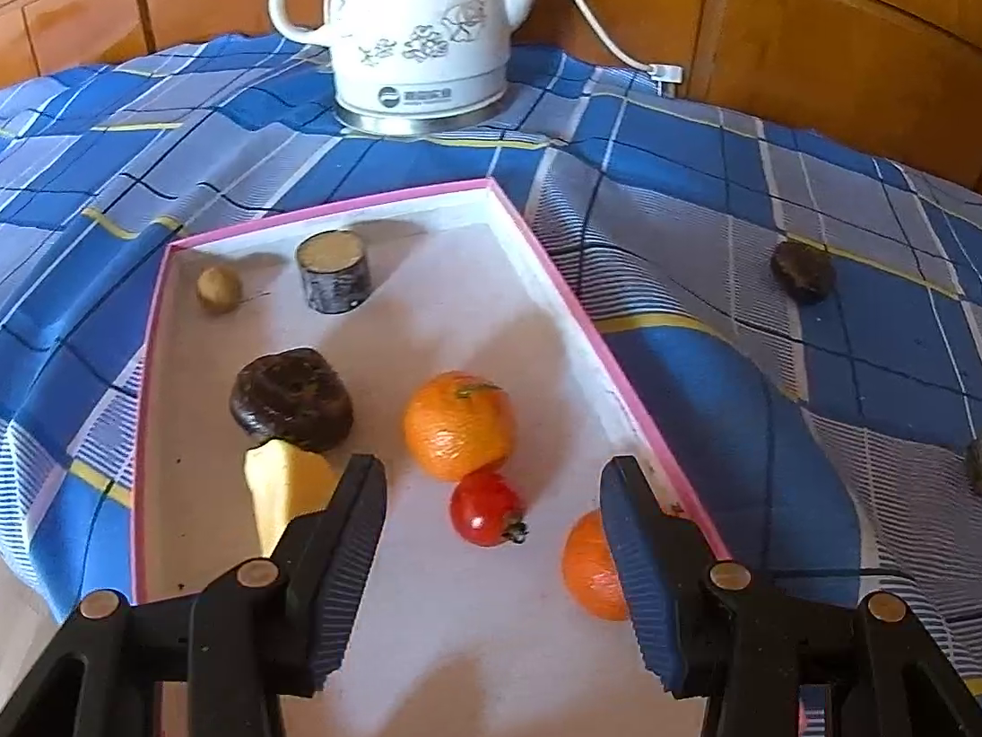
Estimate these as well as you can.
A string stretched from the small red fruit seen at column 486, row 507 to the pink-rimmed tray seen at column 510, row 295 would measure 12.6 centimeters.
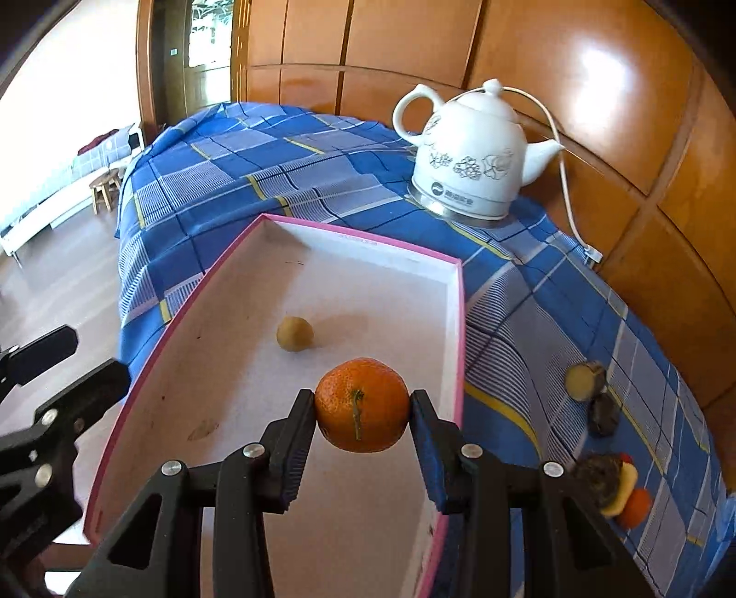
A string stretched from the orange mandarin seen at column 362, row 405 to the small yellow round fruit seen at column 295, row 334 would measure 9.1 centimeters.
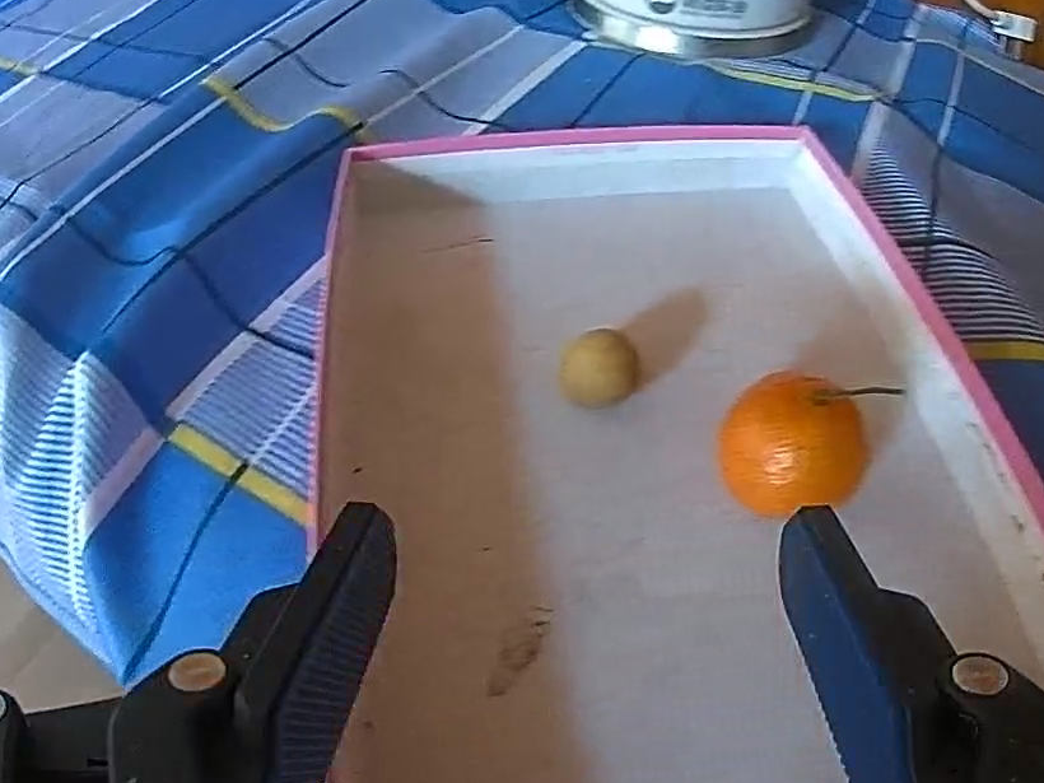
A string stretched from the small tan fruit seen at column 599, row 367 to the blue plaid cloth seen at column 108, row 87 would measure 36.6 centimeters.
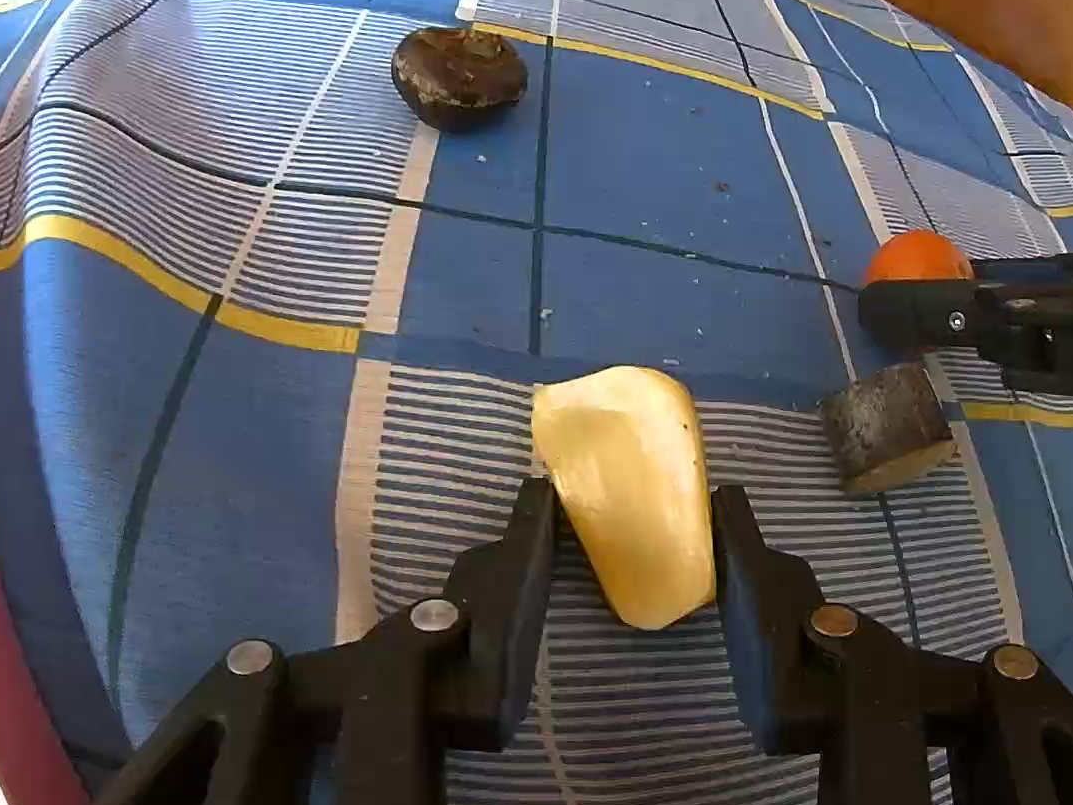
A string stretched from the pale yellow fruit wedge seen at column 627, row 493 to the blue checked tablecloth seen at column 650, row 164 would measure 13.1 centimeters.
